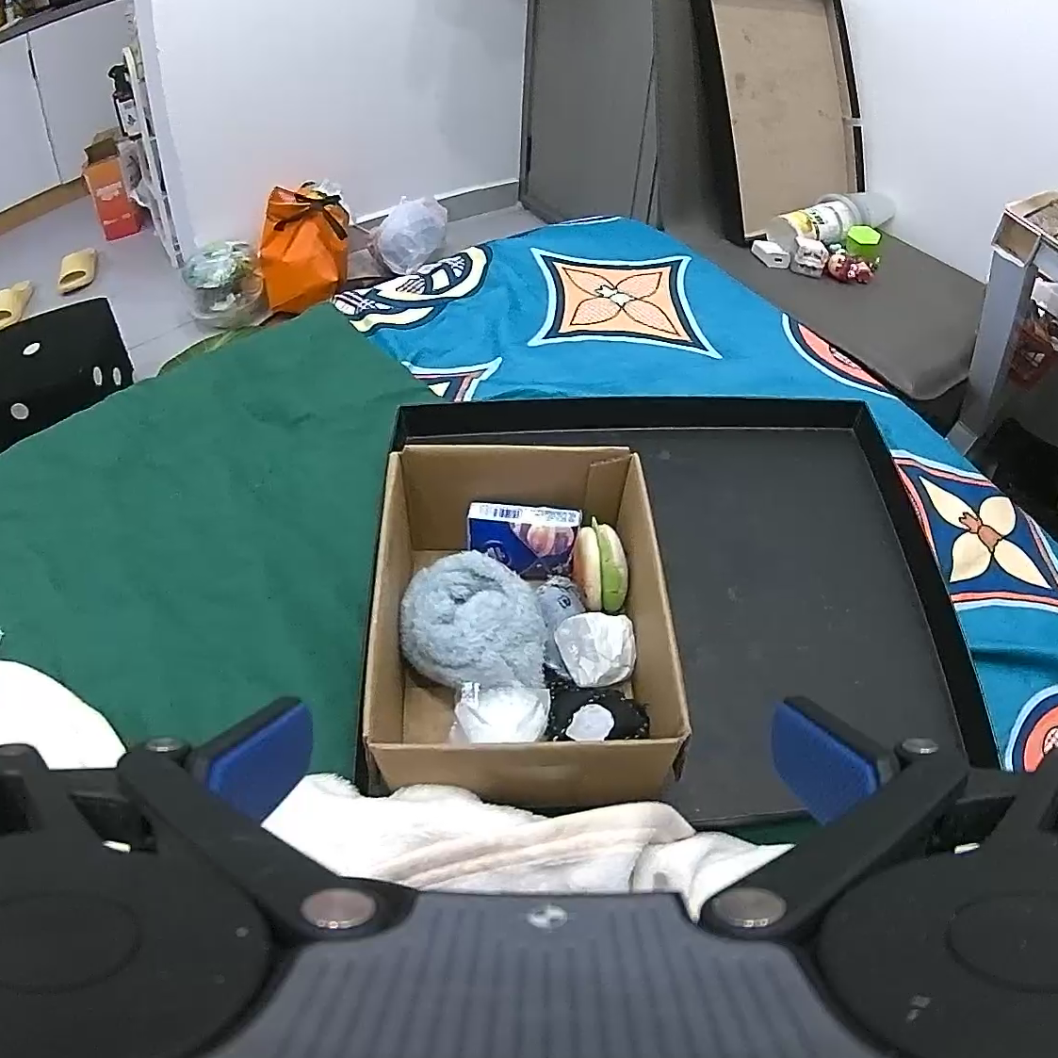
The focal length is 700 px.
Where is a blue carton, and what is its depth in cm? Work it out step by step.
Pixel: (525, 539)
Opposite edges: (467, 536), (574, 546)
Size in pixels = √((574 - 467)² + (546 - 536)²) = 107 px
Physical size ≈ 7.0 cm
Distance = focal length × physical size / size in pixels = 700 × 7.0 / 107 = 45.8 cm
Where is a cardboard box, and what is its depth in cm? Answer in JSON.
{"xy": [117, 207], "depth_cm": 165.5}
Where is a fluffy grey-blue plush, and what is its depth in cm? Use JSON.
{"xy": [472, 624], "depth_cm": 38.4}
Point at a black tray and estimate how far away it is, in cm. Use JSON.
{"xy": [802, 573], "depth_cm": 50.3}
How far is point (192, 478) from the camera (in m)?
0.55
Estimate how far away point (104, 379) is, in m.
1.07
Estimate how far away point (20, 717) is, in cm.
39.0
